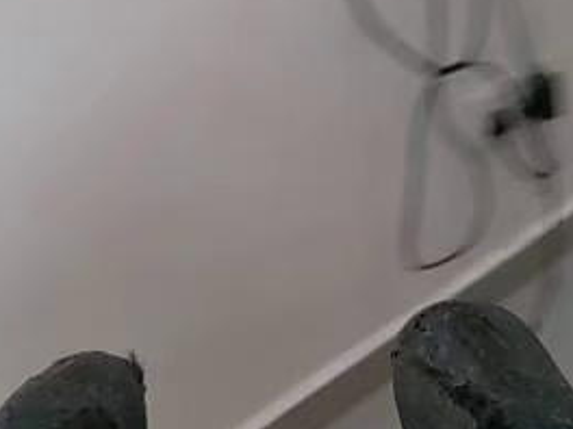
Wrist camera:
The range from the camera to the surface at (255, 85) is 92.0 cm.
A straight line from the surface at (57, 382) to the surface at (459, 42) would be 101.3 cm long.
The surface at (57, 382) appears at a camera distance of 9.0 cm.
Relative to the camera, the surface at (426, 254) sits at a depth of 113.9 cm.
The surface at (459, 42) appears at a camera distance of 105.4 cm.
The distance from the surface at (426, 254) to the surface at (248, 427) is 31.5 cm.
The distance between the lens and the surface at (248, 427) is 105.1 cm.
